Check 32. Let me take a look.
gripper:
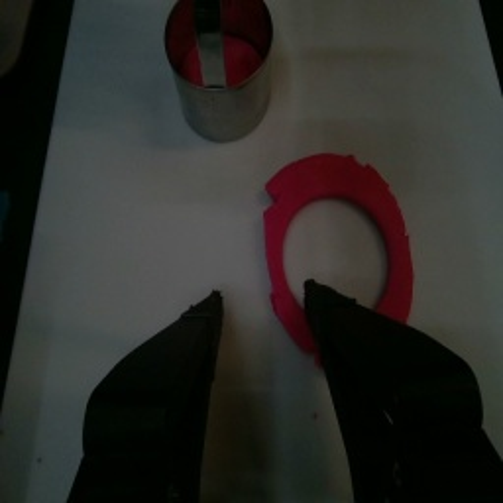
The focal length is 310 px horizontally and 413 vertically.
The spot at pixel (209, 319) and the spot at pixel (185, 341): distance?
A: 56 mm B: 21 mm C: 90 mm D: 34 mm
B
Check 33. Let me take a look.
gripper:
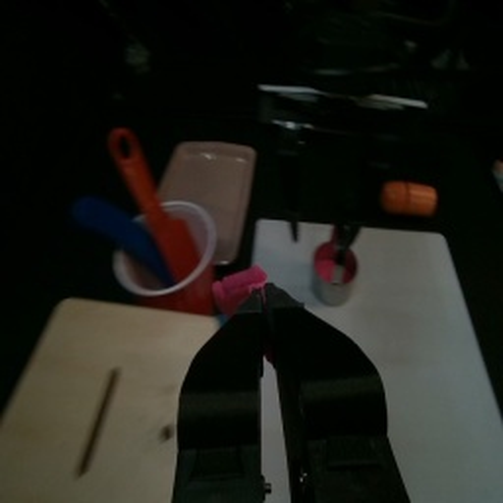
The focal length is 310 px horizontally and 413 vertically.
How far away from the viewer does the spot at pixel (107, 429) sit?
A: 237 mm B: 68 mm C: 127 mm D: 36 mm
A
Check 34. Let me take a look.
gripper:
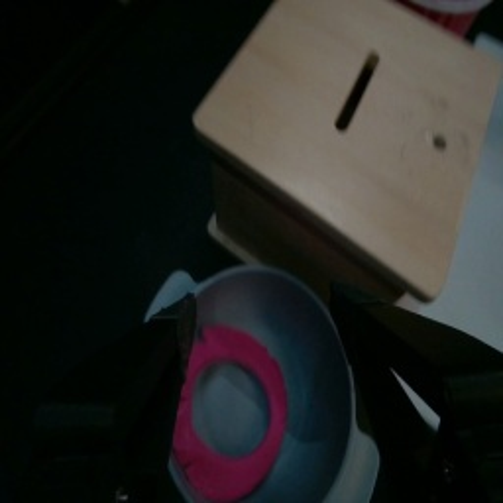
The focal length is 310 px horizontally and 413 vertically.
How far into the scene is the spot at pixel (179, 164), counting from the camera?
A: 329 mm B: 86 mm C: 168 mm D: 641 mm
A
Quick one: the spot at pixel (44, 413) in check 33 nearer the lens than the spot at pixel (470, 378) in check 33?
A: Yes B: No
A
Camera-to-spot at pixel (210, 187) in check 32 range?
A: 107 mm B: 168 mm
B
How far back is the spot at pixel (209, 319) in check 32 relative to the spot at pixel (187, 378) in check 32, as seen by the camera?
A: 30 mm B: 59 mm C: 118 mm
A
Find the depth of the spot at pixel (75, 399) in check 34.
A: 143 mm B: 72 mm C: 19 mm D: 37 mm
B
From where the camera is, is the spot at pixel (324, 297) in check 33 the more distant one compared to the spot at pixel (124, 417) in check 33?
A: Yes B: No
A
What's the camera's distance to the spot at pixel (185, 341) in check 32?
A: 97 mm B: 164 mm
A
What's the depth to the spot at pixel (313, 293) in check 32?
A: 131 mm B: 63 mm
A
